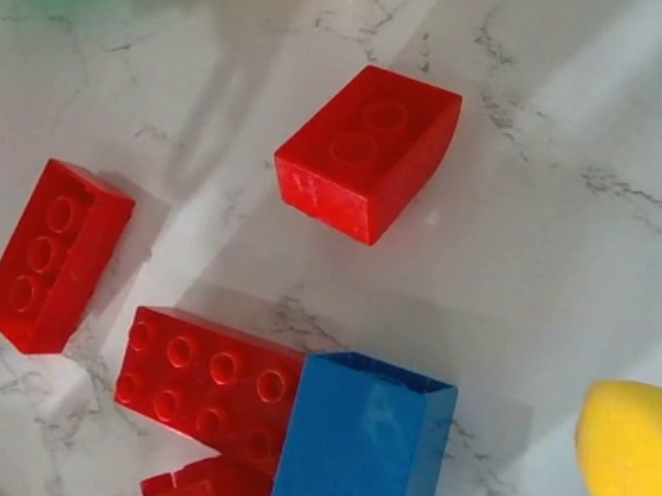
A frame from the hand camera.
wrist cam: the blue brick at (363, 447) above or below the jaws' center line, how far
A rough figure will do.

down 0.06 m

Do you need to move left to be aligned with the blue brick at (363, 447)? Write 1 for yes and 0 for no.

0

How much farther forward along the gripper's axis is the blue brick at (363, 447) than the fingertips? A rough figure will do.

about 0.04 m

